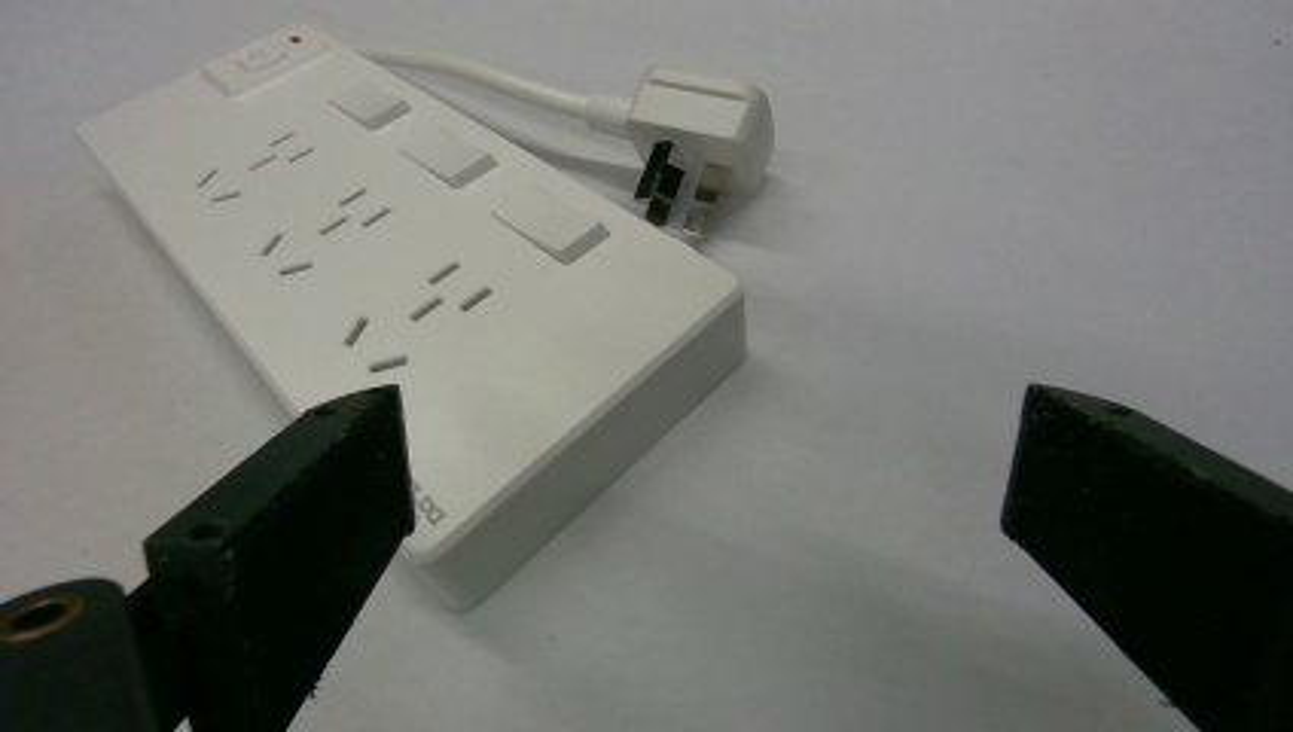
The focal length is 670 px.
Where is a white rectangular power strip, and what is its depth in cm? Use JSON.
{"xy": [397, 257], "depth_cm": 15.8}
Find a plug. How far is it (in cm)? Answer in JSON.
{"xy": [696, 126], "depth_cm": 16.9}
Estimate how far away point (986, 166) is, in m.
0.193
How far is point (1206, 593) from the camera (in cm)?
6.7
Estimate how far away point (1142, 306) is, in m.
0.158
